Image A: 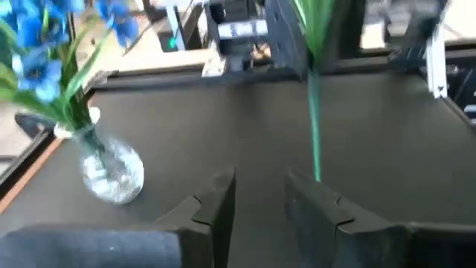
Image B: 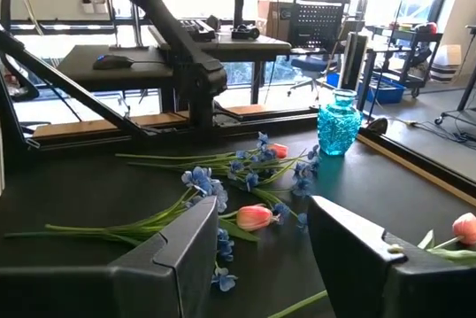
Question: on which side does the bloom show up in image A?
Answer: Left.

